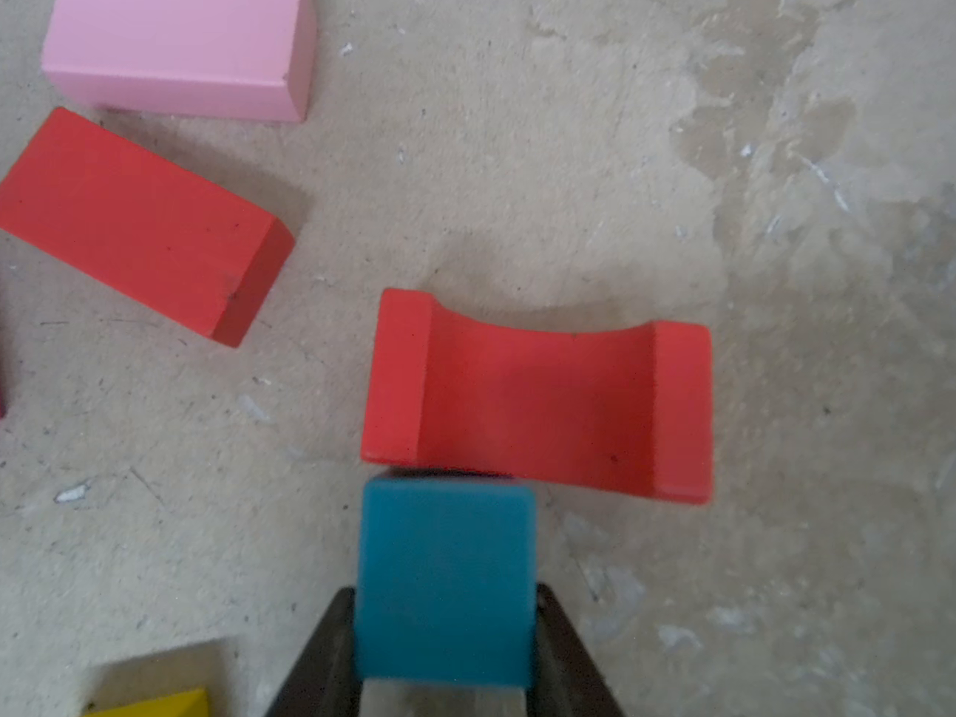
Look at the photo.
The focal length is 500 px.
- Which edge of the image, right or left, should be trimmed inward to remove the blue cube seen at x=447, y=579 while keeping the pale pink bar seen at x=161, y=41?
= right
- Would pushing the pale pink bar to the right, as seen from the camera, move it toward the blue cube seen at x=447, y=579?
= yes
